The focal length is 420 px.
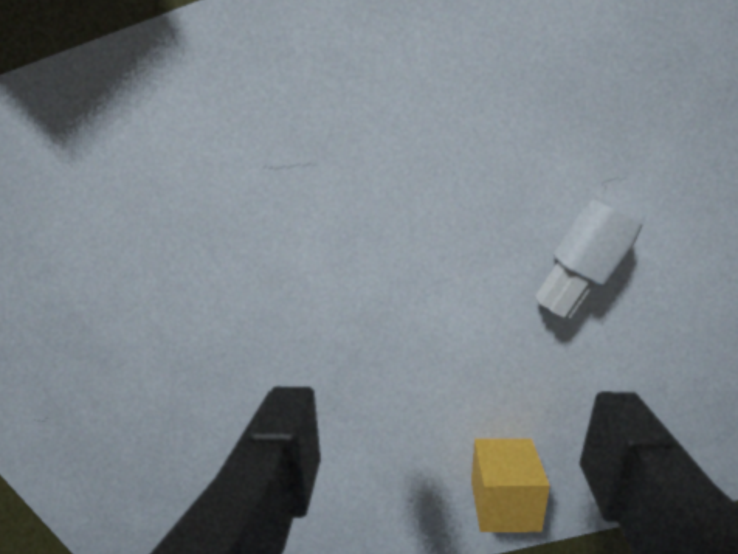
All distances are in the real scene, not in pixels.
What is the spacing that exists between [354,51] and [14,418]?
18.7cm

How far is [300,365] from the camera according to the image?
0.162 metres

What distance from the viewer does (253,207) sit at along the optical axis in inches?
5.55

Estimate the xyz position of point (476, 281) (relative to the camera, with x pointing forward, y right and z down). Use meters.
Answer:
(0.144, 0.038, 0.002)

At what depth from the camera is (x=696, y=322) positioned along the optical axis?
0.142 metres

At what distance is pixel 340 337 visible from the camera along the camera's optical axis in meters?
0.156

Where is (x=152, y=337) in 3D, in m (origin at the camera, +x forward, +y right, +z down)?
(0.162, -0.076, 0.022)

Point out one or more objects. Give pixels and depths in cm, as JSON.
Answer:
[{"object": "block", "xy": [509, 486], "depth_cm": 14.6}, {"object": "plug", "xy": [588, 256], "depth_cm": 12.2}]

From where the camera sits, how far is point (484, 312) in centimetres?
14.8

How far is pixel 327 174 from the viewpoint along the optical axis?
135 millimetres

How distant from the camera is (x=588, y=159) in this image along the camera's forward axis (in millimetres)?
126

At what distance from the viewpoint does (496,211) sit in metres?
0.134

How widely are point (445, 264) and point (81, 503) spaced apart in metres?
0.189
